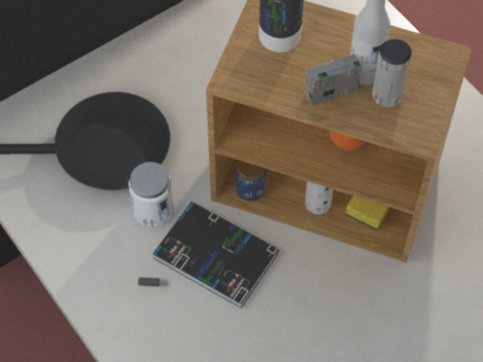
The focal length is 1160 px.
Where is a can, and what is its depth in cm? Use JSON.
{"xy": [391, 72], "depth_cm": 191.4}
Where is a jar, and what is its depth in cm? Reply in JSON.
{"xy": [151, 194], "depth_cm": 222.7}
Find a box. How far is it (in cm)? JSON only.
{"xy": [333, 79], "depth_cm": 196.3}
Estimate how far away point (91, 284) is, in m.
2.27
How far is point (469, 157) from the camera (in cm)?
242.0
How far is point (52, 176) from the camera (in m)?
2.40
